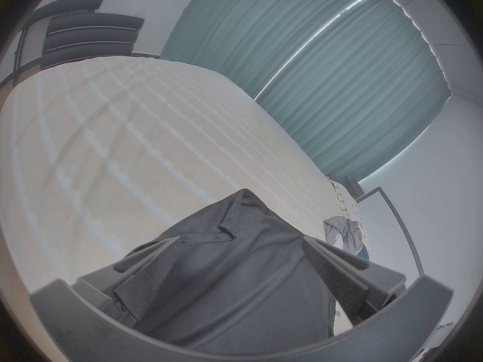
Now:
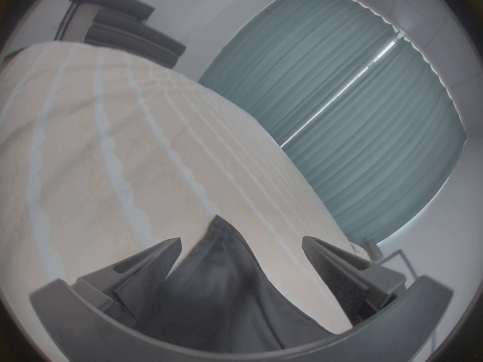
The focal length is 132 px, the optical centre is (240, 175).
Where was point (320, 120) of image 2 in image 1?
[292, 68]
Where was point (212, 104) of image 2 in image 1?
[181, 77]
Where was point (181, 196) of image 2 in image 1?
[173, 141]
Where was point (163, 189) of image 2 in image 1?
[164, 139]
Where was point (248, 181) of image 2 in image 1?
[214, 129]
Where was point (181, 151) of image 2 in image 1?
[167, 120]
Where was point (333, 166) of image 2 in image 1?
[308, 110]
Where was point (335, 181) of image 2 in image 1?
[312, 125]
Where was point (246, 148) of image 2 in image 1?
[213, 107]
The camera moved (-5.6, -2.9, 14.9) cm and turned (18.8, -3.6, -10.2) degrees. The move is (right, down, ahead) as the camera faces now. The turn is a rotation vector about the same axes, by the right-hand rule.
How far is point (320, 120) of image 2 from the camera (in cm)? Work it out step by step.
In image 1: (292, 68)
Lens distortion: too large to triangulate
Estimated depth ≈ 115.4 cm
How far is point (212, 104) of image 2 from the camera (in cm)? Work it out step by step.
In image 1: (181, 77)
Lens distortion: too large to triangulate
Estimated depth ≈ 44.0 cm
